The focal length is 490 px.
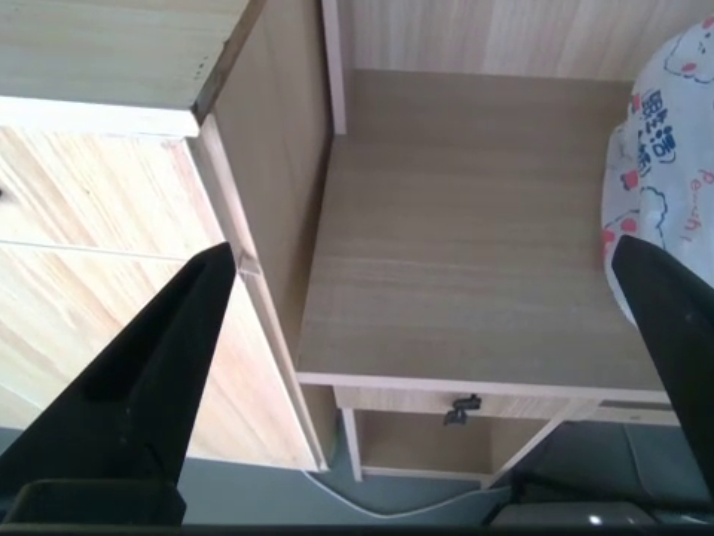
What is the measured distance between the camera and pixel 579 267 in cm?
52.3

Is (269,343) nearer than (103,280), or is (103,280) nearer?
(103,280)

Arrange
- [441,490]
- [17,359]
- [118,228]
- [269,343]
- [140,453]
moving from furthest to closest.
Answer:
1. [441,490]
2. [17,359]
3. [269,343]
4. [118,228]
5. [140,453]

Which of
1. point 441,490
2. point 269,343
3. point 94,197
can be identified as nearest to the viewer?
point 94,197

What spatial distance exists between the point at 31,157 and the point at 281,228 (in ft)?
0.69

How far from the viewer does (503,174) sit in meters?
0.60

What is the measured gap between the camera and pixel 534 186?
0.59 meters

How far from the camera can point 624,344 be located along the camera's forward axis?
0.47m

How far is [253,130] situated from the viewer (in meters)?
0.37

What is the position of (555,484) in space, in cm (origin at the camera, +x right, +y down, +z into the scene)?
(43.0, 47.2, 104.8)

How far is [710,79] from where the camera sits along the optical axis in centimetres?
47.7

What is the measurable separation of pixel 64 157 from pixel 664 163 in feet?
1.69

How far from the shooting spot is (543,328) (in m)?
0.48

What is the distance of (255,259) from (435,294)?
0.19m

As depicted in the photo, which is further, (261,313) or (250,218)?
(261,313)

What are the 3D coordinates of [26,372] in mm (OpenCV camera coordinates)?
(-462, 147, 697)

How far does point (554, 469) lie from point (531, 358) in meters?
0.75

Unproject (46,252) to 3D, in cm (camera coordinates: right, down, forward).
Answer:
(-25.6, -1.3, 41.3)

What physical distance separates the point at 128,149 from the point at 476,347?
0.34 metres

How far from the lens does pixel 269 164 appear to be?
421 millimetres

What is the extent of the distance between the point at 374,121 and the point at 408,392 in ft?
1.17

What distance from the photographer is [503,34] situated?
2.172 feet

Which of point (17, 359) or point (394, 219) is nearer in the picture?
point (394, 219)
